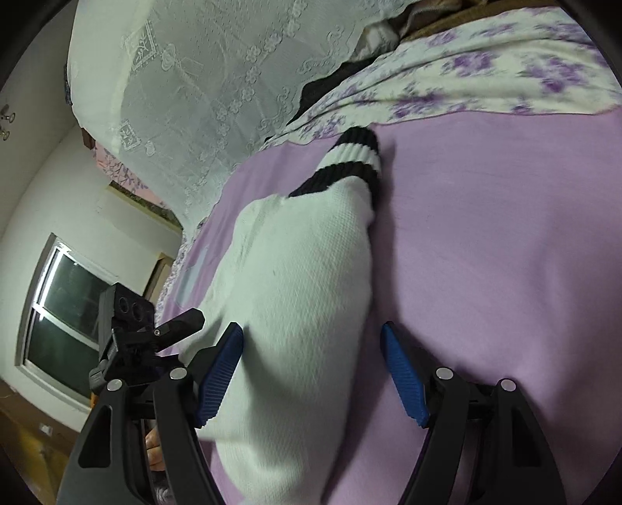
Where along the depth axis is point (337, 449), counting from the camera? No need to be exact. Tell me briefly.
The range from the camera to point (337, 449) is 93 millimeters.
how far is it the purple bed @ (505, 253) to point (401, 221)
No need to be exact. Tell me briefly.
A straight line from the purple bed @ (505, 253) to point (401, 221) would be 70 millimeters long.
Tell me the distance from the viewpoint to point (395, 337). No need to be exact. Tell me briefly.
The estimated depth of point (395, 337) from the camera is 96 millimeters.
